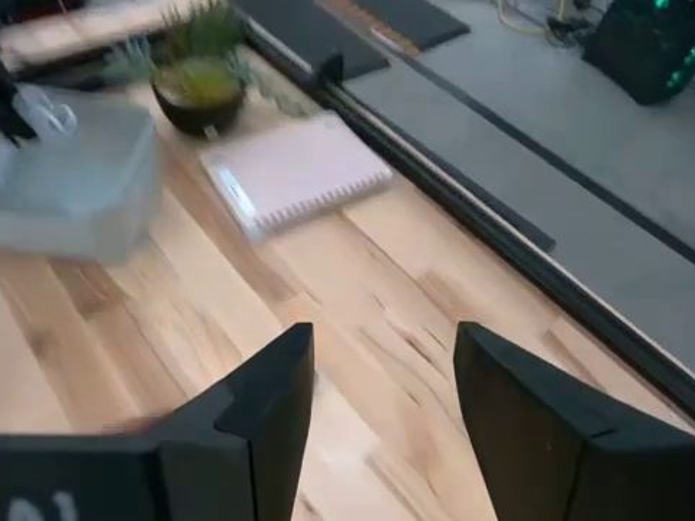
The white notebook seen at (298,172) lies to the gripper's left.
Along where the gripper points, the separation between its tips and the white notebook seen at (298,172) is 43.4 centimetres.
